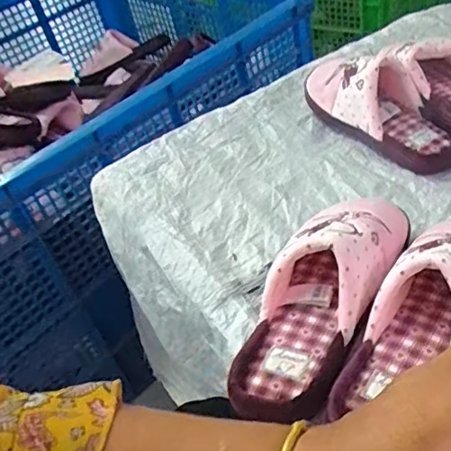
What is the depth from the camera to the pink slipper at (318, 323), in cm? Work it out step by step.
Edge pixels: (368, 198), (253, 419)
Physical size across the view ≈ 20.4 cm
Apparent size = √((368 - 253)² + (419 - 198)²) = 249 px
Focal length ≈ 550 px
Distance = focal length · physical size / apparent size = 550 · 20.4 / 249 = 45.1 cm
